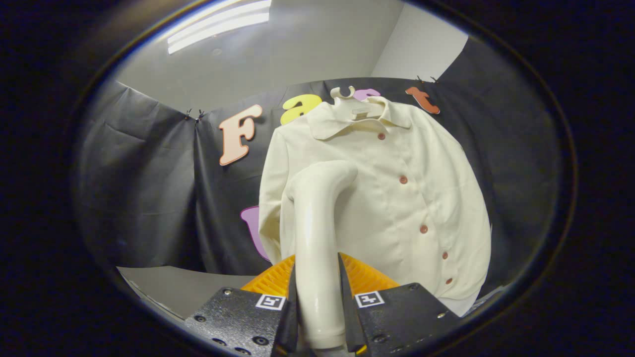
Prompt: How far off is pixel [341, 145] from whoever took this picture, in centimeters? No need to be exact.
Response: Close to 27 centimeters.

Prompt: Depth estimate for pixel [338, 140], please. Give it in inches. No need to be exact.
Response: 11 inches.

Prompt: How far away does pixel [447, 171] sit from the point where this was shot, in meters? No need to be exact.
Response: About 0.24 meters from the camera.

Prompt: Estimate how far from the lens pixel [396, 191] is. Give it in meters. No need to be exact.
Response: Roughly 0.24 meters.

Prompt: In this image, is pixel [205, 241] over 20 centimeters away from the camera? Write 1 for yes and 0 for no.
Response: 1

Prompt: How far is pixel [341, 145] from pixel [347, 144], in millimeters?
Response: That's roughly 12 millimeters.

